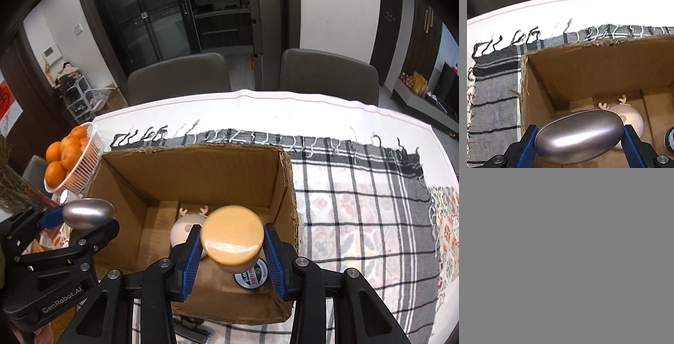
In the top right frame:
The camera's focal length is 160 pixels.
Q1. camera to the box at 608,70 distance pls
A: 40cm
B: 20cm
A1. B

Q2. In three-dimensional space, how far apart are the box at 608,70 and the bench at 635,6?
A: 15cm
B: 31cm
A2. B

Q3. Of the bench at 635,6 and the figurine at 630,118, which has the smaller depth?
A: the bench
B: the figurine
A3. B

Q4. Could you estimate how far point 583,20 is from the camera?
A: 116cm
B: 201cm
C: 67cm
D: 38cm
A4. D

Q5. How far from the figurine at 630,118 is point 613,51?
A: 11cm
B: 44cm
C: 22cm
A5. A

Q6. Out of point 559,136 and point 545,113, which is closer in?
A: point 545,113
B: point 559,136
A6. B

